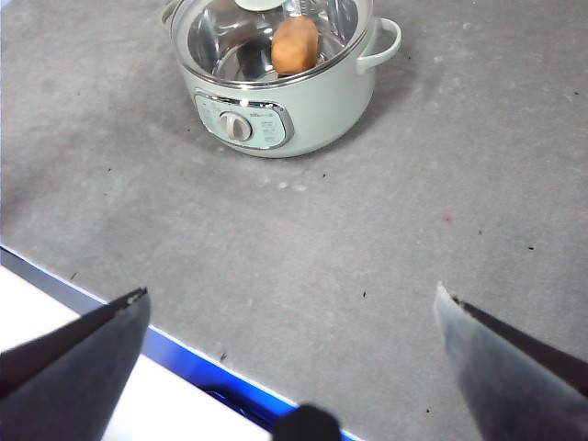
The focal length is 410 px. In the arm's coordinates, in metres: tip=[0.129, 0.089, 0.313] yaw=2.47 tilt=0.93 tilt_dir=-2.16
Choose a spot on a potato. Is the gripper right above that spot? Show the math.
Potato: pixel (294, 44)
Going straight down, the gripper lands at: (332, 416)
Offset right in the image: about -0.030 m
Offset up in the image: about 0.403 m
Image right, in the arm's axes = (cos(yaw), sin(yaw)) = (cos(2.47), sin(2.47)) = (-0.783, 0.622)
Image up, in the arm's axes = (-sin(yaw), cos(yaw)) = (-0.622, -0.783)
Move = offset right * image right + offset up * image up = -0.030 * (-0.783, 0.622) + 0.403 * (-0.622, -0.783) = (-0.227, -0.334) m
New position = tip + move = (0.129, 0.089) + (-0.227, -0.334) = (-0.098, -0.245) m
Distance to move = sqrt((-0.227)^2 + (-0.334)^2) = 0.404 m
Lined up (within 0.02 m)? 0.404 >= 0.02, so no
